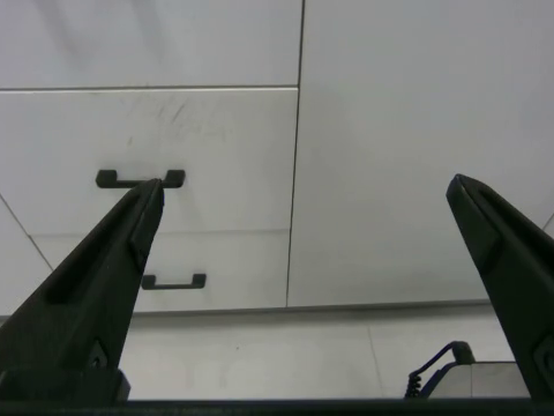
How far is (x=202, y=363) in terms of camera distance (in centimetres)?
72.0

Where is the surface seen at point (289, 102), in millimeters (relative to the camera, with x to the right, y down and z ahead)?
(13, -113, 406)

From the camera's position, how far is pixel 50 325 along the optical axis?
7.6 cm

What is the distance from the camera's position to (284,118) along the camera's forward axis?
1.379ft

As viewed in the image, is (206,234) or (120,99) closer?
(120,99)

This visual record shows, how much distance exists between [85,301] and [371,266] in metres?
0.57

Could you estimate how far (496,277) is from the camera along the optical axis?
106 millimetres

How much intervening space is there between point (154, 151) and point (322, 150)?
7.81 inches

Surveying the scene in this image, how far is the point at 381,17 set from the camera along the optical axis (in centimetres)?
35.2

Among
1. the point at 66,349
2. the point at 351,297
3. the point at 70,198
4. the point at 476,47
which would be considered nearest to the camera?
the point at 66,349

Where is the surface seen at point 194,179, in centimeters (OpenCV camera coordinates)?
(-10.3, -3.5, 47.4)

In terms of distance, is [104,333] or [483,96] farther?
[483,96]

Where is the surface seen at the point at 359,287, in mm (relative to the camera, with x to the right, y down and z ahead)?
(144, 138, 657)

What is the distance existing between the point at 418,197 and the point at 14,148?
0.50 meters

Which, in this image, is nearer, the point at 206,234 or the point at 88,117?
the point at 88,117

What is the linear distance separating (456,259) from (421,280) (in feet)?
0.23

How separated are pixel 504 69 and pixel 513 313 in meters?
0.38

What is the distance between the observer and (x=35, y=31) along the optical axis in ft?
1.16

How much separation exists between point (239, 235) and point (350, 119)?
0.23m

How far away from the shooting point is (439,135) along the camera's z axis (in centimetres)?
44.4

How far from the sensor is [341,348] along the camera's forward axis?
2.439ft

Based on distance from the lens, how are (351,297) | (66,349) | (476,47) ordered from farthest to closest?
1. (351,297)
2. (476,47)
3. (66,349)

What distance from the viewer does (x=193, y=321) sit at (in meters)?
0.77
